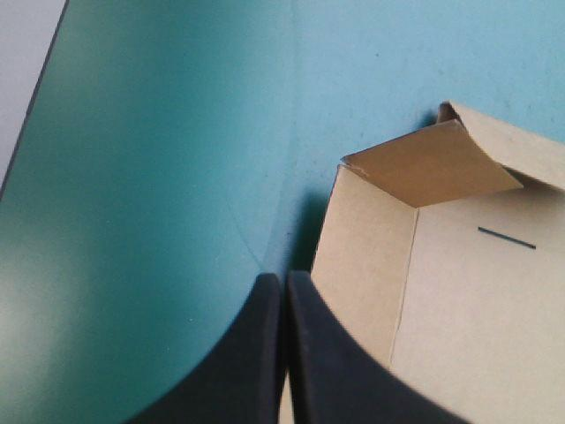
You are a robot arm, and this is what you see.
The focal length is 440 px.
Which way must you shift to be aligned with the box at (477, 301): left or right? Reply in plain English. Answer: From the hand's current position, the box at (477, 301) is to the right.
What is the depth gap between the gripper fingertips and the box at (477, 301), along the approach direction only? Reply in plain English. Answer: The fingertips would draw level with the box at (477, 301) after a forward move of 19.4 cm.
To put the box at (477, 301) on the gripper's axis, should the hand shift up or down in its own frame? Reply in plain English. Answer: To aim directly at the box at (477, 301), the end effector must shift, in its own frame, down.
